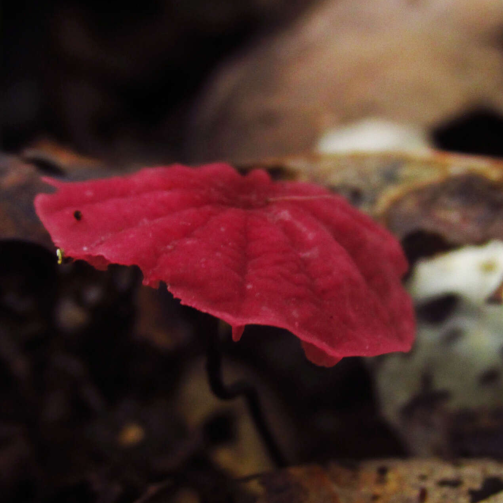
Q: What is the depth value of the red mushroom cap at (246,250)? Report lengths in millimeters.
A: 41
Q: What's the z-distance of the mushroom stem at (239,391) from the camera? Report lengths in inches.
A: 1.8
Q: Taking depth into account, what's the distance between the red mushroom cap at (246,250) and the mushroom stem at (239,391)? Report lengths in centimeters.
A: 0.9
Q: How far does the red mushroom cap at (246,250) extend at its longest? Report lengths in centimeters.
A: 1.8
